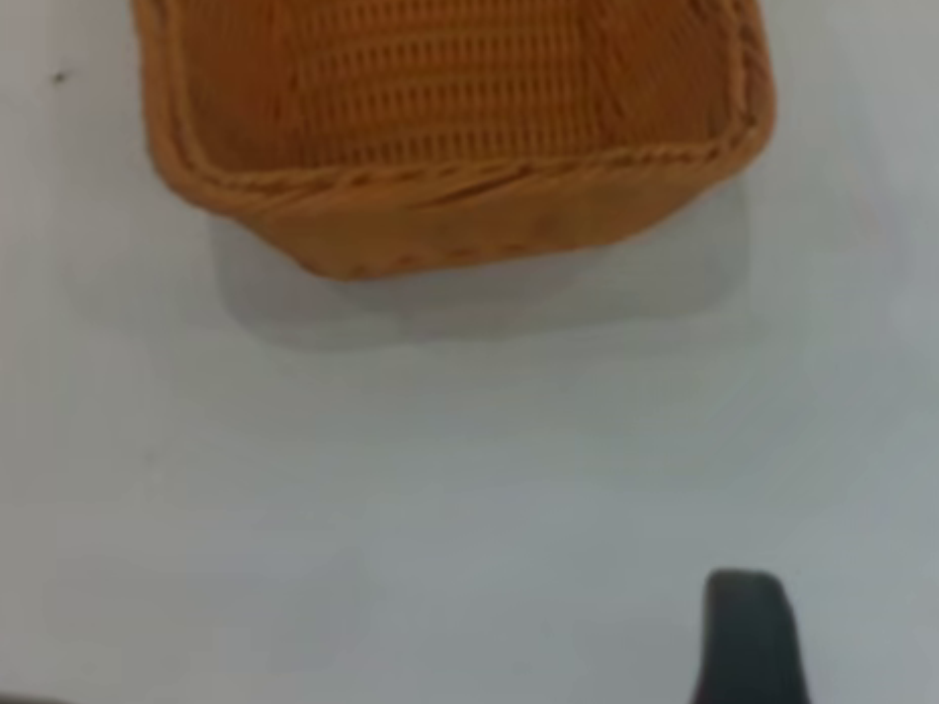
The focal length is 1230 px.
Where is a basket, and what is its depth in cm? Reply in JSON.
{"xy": [419, 63], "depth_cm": 49.4}
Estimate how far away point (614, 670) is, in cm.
41.0
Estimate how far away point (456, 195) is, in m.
0.37
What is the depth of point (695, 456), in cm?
44.6
